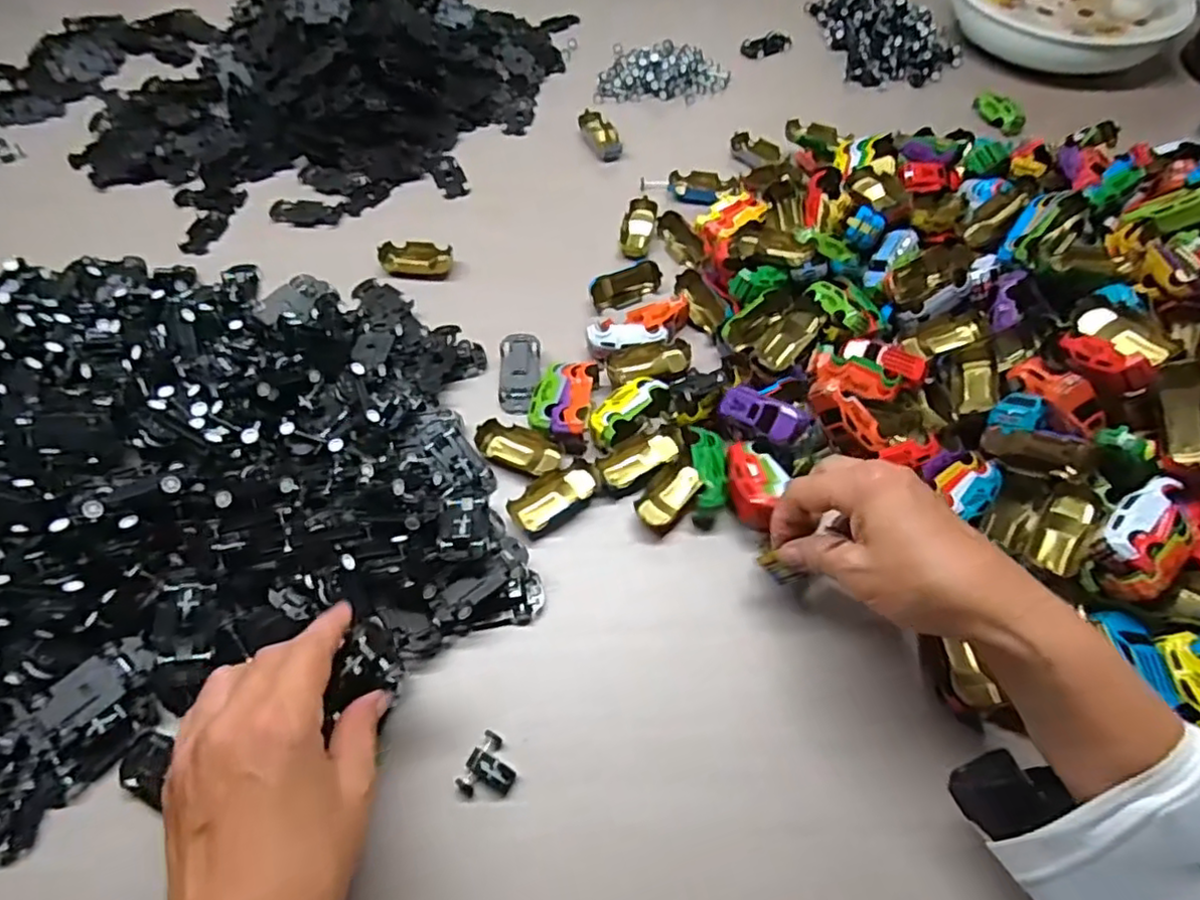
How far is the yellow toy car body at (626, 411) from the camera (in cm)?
46.9
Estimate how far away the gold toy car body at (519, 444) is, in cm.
46.1
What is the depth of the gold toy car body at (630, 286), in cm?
55.2
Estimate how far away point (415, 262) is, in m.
0.56
